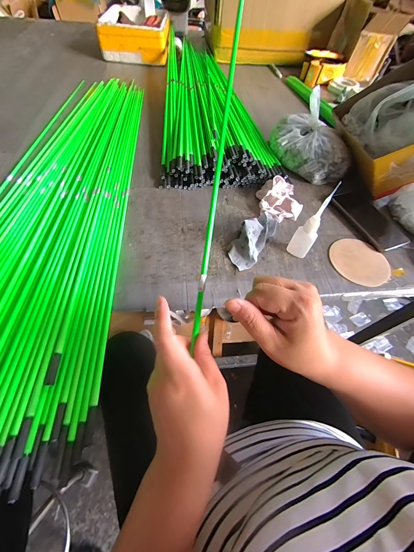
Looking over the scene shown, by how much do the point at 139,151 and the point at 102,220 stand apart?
244mm

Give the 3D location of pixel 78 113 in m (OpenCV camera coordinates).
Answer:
(-0.345, -0.438, 0.640)

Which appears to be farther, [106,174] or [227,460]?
[106,174]

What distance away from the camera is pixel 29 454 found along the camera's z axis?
0.846ft

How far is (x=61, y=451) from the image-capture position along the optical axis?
0.260 metres

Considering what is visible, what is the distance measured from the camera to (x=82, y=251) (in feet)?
1.340

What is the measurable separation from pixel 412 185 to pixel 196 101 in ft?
1.847

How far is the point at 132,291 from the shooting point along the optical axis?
0.376m

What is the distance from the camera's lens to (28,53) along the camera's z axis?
865mm

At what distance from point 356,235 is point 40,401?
0.580 m

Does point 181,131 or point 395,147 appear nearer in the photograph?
point 395,147

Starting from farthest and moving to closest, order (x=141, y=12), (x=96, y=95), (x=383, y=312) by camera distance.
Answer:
(x=383, y=312)
(x=141, y=12)
(x=96, y=95)

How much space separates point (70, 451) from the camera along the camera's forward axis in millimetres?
259

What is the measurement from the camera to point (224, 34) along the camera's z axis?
2.774 feet

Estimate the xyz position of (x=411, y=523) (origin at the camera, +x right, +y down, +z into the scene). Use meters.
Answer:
(0.144, 0.175, 0.168)

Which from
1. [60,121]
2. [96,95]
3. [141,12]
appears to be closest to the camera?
[60,121]

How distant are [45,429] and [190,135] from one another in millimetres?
604

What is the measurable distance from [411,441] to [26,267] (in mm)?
560

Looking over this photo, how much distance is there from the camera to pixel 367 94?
1.665 ft

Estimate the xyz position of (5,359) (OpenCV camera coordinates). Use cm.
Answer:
(-25.8, 10.8, 30.4)

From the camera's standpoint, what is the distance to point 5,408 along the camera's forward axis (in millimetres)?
273

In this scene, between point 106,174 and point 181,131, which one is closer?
point 106,174

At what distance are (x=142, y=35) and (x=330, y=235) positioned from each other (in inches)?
36.12
